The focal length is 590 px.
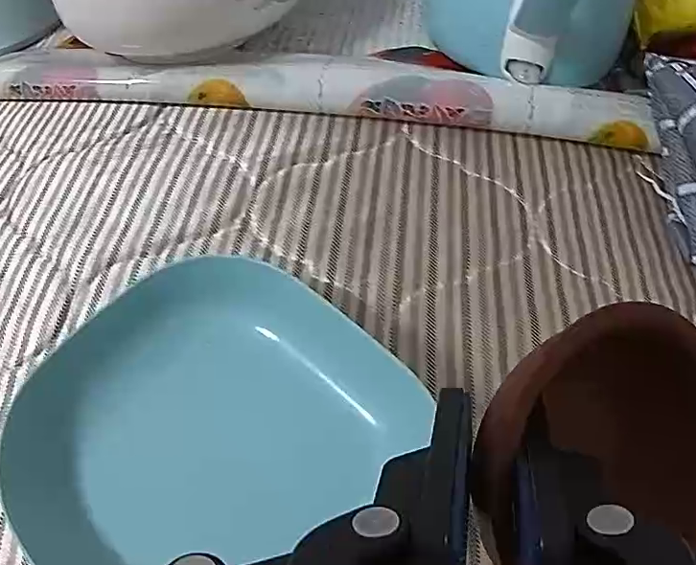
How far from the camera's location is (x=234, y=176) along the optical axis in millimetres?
314

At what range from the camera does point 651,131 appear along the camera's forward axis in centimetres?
31.8

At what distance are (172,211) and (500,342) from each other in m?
0.178

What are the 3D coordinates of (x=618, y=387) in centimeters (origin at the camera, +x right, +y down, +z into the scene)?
(6.1, 2.5, 12.4)

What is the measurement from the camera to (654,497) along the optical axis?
118 millimetres

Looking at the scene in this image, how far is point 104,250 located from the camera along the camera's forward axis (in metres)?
0.282

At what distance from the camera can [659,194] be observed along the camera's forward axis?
307 mm

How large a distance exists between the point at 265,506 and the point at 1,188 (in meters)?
0.247

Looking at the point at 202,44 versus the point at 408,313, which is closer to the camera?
the point at 408,313

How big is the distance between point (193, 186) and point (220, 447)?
15.2 cm

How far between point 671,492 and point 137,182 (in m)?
0.292

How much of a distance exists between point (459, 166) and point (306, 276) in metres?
0.116

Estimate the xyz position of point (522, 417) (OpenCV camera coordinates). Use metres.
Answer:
(0.030, 0.024, 0.100)

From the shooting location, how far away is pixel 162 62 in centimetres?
34.2

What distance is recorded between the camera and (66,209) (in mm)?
299

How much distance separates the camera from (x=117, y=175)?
313mm

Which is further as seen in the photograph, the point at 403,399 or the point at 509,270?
the point at 509,270

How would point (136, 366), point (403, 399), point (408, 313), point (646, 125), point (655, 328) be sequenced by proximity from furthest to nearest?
point (646, 125) > point (408, 313) > point (136, 366) > point (403, 399) > point (655, 328)

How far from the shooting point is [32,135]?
334 mm

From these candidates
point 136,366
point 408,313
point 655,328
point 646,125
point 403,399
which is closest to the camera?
point 655,328

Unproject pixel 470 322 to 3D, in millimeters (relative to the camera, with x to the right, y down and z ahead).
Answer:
(55, 18, 262)

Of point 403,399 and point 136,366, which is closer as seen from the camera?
point 403,399
